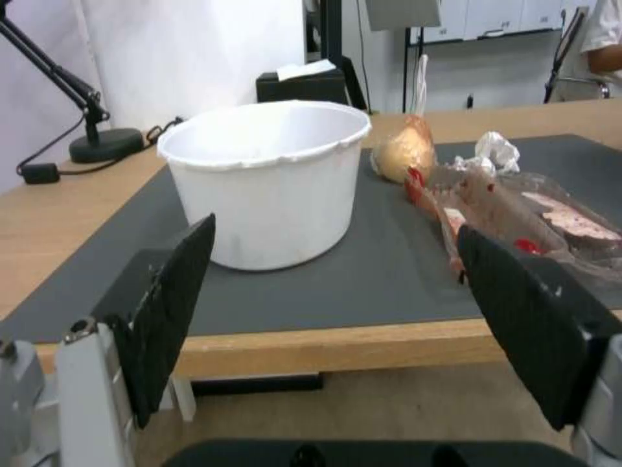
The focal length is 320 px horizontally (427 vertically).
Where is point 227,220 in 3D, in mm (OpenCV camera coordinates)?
(-78, -10, 297)

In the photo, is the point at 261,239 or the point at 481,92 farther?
the point at 481,92

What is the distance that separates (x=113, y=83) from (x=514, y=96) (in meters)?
3.256

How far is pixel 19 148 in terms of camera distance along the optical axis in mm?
877

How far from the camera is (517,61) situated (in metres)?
2.813

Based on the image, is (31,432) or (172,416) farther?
(172,416)

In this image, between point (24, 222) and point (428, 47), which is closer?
point (24, 222)

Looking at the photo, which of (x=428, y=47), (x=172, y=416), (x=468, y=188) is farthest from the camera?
(x=428, y=47)

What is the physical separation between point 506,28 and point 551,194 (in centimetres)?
291.9

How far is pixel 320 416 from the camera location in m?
1.109

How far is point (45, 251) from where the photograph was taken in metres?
0.385

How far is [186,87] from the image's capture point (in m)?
0.868

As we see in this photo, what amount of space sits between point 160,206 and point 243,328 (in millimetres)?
272

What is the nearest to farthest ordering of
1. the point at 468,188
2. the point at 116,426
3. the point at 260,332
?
the point at 116,426
the point at 260,332
the point at 468,188

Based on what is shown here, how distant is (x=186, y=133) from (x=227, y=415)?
958 mm

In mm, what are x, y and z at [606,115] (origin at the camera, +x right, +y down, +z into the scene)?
(657, -200, 692)

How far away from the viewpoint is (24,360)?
75mm

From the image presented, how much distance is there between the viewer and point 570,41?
70.94 inches

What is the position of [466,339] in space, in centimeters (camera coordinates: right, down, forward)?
(12.1, 6.0, 24.3)

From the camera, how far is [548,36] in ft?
8.980

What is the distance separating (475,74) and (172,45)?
285.4 centimetres

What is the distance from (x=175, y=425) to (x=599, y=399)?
129.1 cm

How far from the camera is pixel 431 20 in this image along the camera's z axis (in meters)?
1.646
